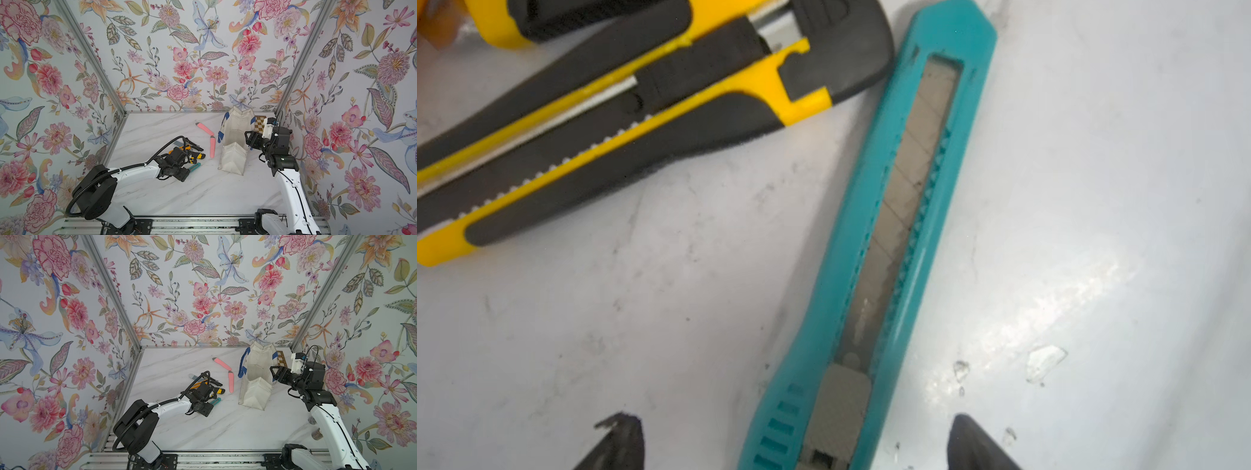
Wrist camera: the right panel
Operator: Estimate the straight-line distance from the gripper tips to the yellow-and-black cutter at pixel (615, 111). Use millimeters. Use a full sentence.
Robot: The distance from the fingertips to the yellow-and-black cutter at pixel (615, 111) is 90 mm.
